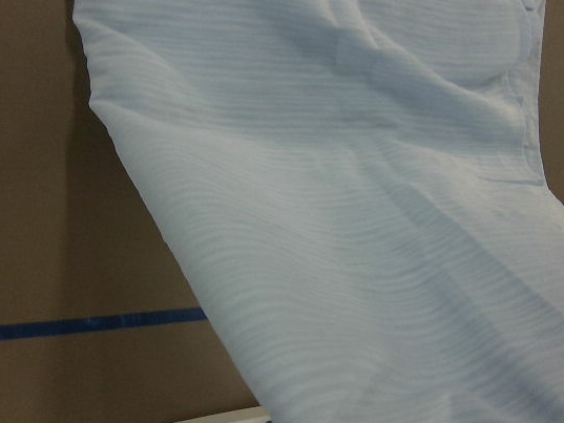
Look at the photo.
Q: What's the camera depth reading for the point at column 363, row 369? Report lengths in metres. Format: JSON
A: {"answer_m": 0.211}
Q: whether the point at column 3, row 351 is farther from the viewer than the point at column 471, row 91
Format: JSON
A: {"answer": false}
Q: How far is the point at column 538, row 19 beyond the point at column 65, row 119 as seen from the camera? Report lengths in metres. Format: JSON
A: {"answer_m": 0.120}
Q: What's the 3D distance the point at column 65, row 119 to the point at column 191, row 191? Report lengths in metres. Format: JSON
A: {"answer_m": 0.115}
Q: quick q: the point at column 191, row 191 farther from cam than the point at column 306, row 378? Format: JSON
A: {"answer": true}
